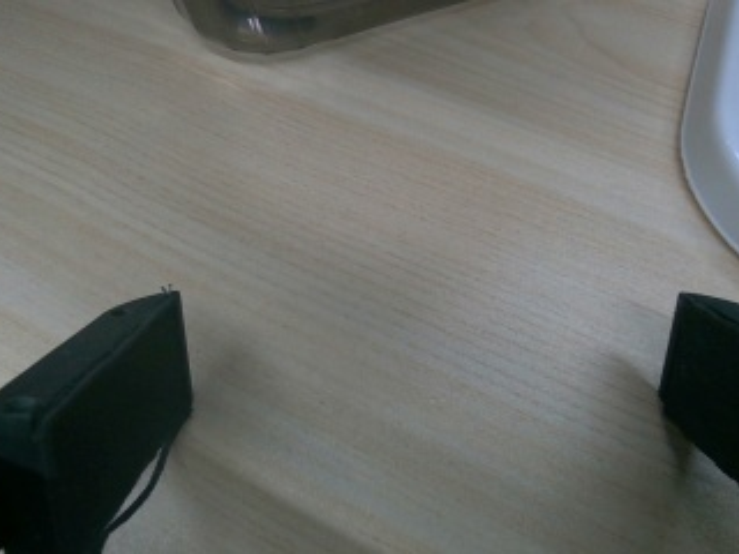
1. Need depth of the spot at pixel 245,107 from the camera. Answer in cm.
13.3 centimeters
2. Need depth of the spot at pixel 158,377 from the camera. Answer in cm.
7.3 centimeters
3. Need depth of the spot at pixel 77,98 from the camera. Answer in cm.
13.6 centimeters
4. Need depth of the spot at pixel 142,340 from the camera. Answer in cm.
6.9 centimeters
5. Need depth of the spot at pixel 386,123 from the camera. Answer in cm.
13.0 centimeters
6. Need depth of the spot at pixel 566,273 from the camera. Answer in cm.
10.9 centimeters
